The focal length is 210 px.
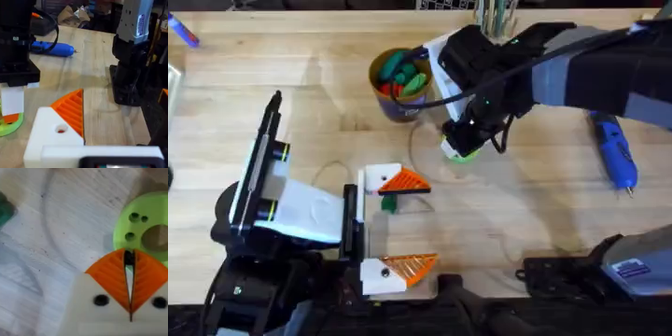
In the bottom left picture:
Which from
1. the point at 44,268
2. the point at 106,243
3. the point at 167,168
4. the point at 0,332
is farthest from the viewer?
the point at 0,332

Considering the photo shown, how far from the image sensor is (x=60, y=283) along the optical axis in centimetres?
26.3

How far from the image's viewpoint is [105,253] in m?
0.227

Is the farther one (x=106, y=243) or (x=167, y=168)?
(x=106, y=243)

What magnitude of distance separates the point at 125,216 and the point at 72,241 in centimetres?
6.6

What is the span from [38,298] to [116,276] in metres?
0.149

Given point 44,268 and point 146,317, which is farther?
point 44,268

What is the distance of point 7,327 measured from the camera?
0.327m

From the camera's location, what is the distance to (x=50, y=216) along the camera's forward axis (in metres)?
0.222

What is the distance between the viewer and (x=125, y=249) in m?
0.187

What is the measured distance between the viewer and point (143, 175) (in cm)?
17.8

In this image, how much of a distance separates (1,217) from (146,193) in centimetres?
13.6

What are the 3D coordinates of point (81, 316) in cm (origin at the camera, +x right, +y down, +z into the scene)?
(-0.1, 3.8, 12.9)

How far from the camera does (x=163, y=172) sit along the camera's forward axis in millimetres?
172

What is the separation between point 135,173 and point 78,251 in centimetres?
10.0

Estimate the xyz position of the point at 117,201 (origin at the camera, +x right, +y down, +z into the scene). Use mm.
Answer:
(31, -47, 196)

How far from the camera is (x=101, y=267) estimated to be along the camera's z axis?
0.564 feet

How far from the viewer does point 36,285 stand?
0.274 meters

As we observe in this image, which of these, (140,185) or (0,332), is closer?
(140,185)

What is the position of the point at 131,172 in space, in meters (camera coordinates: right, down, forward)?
(0.041, -0.069, 0.180)

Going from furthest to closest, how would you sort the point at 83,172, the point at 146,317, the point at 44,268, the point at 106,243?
the point at 44,268, the point at 106,243, the point at 83,172, the point at 146,317

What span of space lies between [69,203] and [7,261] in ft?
0.355

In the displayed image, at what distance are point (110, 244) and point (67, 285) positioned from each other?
79mm
